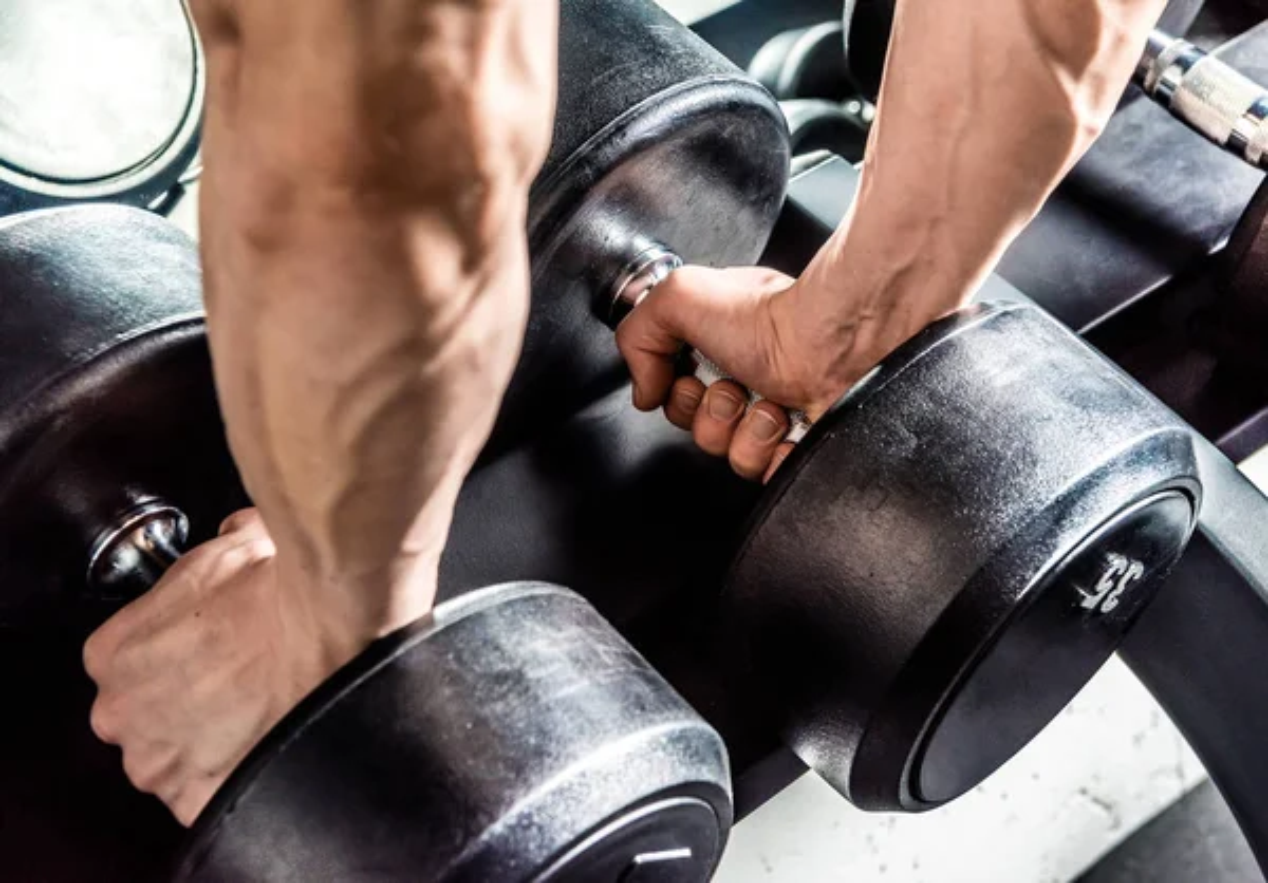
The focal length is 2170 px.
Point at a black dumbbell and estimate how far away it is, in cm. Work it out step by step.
Pixel: (952, 548)
Opposite edges: (808, 763), (1087, 349)
Size in the image = √((1087 − 808)² + (763 − 349)²) = 499 px
Physical size ≈ 20.0 cm
Depth = focal length × physical size ÷ size in the image = 2170 × 20.0 ÷ 499 = 87.0 cm
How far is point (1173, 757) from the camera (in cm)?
117.8
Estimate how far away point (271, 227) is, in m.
0.621
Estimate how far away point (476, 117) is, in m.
0.607
